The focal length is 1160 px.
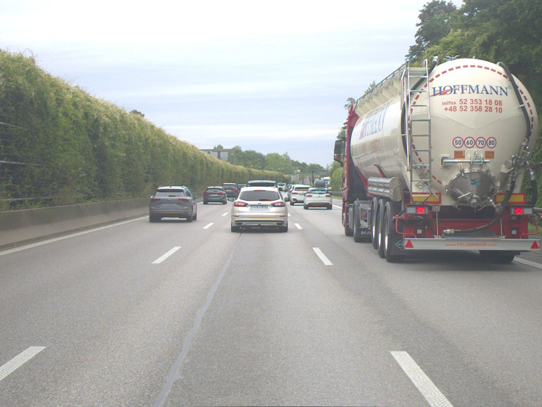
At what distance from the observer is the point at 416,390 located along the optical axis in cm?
860

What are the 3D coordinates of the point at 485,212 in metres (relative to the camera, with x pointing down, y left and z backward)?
(0.16, -4.08, -22.02)

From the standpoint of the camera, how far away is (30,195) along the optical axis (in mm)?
32481

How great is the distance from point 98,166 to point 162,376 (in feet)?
115

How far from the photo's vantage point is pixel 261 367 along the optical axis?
9.62 metres

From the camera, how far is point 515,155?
19183 millimetres

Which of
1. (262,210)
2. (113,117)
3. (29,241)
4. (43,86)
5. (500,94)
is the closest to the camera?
(500,94)

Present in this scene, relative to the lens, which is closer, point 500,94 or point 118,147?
point 500,94

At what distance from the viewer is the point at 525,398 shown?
328 inches

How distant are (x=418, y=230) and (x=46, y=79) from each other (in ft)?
54.4

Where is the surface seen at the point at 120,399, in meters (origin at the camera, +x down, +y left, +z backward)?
(1.37, 1.07, -8.24)

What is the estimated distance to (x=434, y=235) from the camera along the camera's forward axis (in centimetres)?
1986

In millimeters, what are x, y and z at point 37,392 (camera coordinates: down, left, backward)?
(1364, 1701, -8468)

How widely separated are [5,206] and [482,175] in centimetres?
1320

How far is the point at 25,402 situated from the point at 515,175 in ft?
41.3

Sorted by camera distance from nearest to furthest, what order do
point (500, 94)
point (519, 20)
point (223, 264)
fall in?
point (500, 94) → point (223, 264) → point (519, 20)

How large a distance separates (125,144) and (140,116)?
841 centimetres

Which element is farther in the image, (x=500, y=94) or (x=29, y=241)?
(x=29, y=241)

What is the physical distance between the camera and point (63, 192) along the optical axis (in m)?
36.0

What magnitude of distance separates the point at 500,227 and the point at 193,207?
26.3 meters

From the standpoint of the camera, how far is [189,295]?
1573 centimetres

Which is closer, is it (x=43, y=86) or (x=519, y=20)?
(x=43, y=86)

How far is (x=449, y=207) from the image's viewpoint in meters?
19.7
